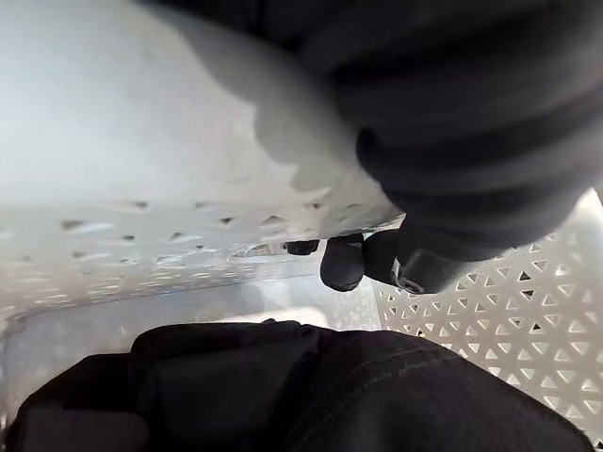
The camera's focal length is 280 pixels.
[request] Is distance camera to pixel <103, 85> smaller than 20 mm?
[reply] No.
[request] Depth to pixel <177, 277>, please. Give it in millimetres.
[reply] 141 mm.
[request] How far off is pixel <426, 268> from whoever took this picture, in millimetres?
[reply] 101 mm.
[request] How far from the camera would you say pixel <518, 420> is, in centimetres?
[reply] 8.0 cm.
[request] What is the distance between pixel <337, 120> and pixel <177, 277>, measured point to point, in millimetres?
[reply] 115 mm.
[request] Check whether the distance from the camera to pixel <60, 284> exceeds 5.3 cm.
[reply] Yes.
